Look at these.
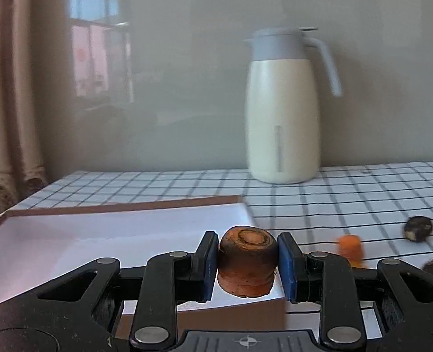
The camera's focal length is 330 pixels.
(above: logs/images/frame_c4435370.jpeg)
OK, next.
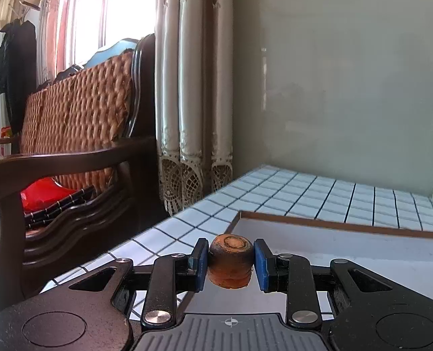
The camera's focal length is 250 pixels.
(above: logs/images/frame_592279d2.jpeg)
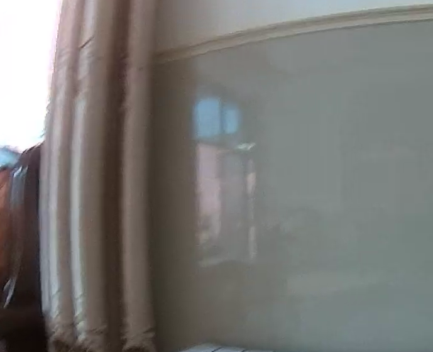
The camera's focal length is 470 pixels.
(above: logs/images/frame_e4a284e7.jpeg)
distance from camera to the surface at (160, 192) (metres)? 0.882 m.
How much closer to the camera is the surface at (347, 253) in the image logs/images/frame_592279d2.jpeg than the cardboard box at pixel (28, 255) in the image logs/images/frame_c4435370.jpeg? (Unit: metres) 0.101 m.
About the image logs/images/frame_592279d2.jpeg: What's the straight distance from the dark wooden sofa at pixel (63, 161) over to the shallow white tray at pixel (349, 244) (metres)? 0.540 m.
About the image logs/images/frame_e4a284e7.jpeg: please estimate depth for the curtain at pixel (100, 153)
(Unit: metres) 0.806 m.
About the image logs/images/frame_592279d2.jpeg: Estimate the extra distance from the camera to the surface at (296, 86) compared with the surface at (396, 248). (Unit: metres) 0.328 m.
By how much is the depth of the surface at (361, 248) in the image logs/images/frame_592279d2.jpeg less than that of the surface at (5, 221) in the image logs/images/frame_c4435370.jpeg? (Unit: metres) 0.126 m.
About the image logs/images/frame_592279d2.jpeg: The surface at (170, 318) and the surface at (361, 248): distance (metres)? 0.270 m.
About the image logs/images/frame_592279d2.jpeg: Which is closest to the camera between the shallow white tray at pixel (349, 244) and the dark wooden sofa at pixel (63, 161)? The shallow white tray.
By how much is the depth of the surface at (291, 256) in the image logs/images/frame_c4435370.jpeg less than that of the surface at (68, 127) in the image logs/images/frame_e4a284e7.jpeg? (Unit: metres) 0.705 m.
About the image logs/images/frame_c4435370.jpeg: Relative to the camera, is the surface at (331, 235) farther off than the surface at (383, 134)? Nope.
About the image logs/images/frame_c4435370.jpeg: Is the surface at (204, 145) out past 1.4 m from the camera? Nope.
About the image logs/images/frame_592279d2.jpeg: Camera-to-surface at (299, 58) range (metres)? 0.539 m.
